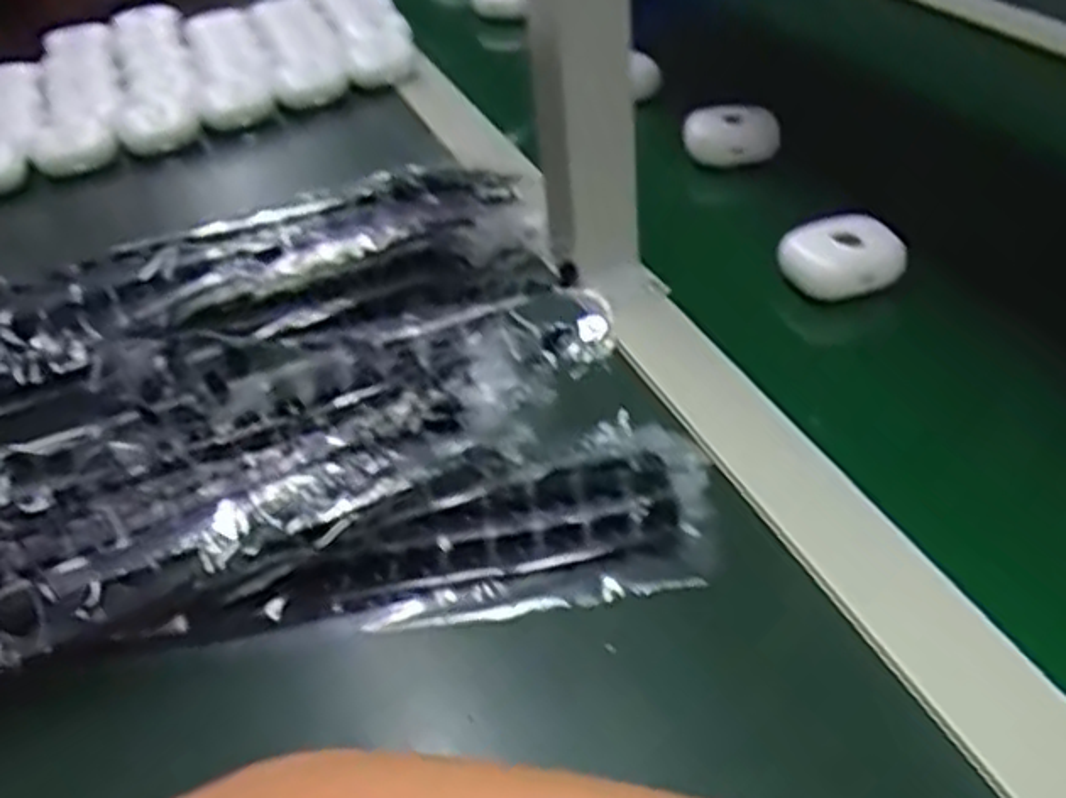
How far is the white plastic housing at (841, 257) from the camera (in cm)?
53.9
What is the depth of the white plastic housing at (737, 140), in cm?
67.3
